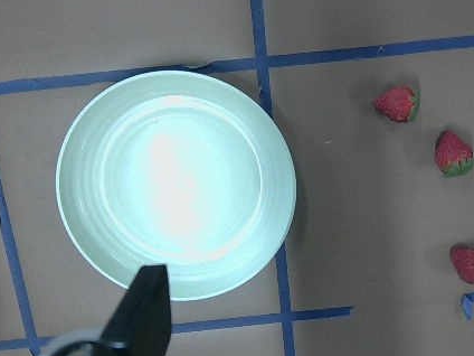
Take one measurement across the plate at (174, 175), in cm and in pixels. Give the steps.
Physical size ≈ 19.8 cm
Edges: (59, 154), (292, 214)
Size in pixels = √((292 − 59)² + (214 − 154)²) = 241 px
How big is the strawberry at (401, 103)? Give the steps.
Physical size ≈ 3.1 cm
Edges: (386, 92), (416, 115)
Size in pixels = √((416 − 386)² + (115 − 92)²) = 38 px
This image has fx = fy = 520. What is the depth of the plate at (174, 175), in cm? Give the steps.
Distance = focal length × physical size ÷ size in pixels = 520 × 19.8 ÷ 241 = 42.7 cm
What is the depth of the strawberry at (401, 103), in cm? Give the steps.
Distance = focal length × physical size ÷ size in pixels = 520 × 3.1 ÷ 38 = 42.4 cm
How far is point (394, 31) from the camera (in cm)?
43.5
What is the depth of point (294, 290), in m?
0.487
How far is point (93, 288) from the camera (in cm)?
48.0
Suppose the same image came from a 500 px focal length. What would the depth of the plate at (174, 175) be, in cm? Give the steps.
Distance = focal length × physical size ÷ size in pixels = 500 × 19.8 ÷ 241 = 41.1 cm
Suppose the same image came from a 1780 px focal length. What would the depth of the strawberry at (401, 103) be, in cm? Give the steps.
Distance = focal length × physical size ÷ size in pixels = 1780 × 3.1 ÷ 38 = 145.2 cm
